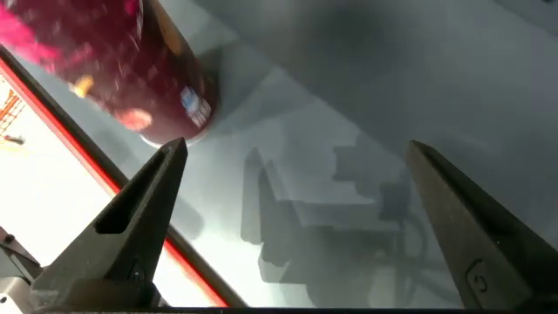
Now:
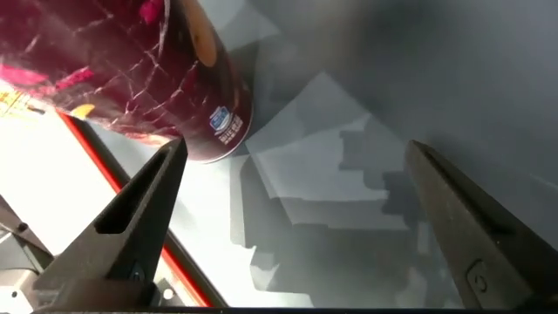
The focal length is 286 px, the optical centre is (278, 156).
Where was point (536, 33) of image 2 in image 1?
[442, 27]
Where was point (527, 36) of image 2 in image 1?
[435, 30]
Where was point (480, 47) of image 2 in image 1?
[402, 40]
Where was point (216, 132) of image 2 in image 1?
[187, 110]
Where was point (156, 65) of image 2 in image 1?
[138, 49]
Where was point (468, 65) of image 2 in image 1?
[393, 54]
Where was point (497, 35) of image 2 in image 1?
[413, 30]
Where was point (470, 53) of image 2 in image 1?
[394, 45]
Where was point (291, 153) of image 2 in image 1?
[255, 133]
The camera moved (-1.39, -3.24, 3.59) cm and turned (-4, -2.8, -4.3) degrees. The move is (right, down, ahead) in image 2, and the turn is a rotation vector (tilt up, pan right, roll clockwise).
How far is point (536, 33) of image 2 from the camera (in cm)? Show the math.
Same point in image 1: (442, 27)
Lens distortion: small
Without the rotation = (442, 27) rotated by (4, 2.8, 4.3) degrees = (478, 12)
Disparity in x = 478 - 536 = -58 px
Pixels from centre = 478 - 278 = 200 px
Depth = (focal length · move right - pixels from centre · move ahead) / disparity = (286 · (-1.39) - 200 · 3.59) / (-58) = (-397.54 - 718) / (-58) = -1115.54 / (-58) = 19.2 cm
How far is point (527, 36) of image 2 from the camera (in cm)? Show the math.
Same point in image 1: (435, 30)
Lens distortion: small
Without the rotation = (435, 30) rotated by (4, 2.8, 4.3) degrees = (470, 15)
Disparity in x = 470 - 527 = -57 px
Pixels from centre = 470 - 278 = 192 px
Depth = (focal length · move right - pixels from centre · move ahead) / disparity = (286 · (-1.39) - 192 · 3.59) / (-57) = (-397.54 - 689.28) / (-57) = -1086.82 / (-57) = 19.1 cm
